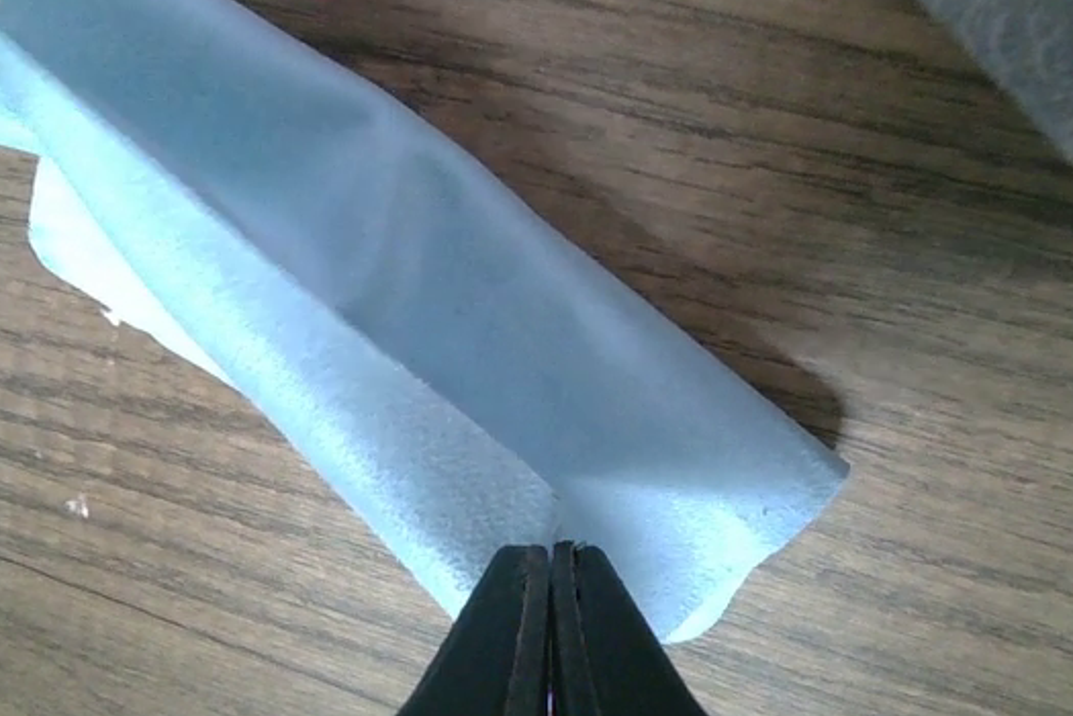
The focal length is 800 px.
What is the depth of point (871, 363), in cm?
11.5
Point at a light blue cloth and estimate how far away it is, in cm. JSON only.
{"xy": [264, 213], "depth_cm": 11.0}
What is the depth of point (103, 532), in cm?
16.7
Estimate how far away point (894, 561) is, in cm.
12.4
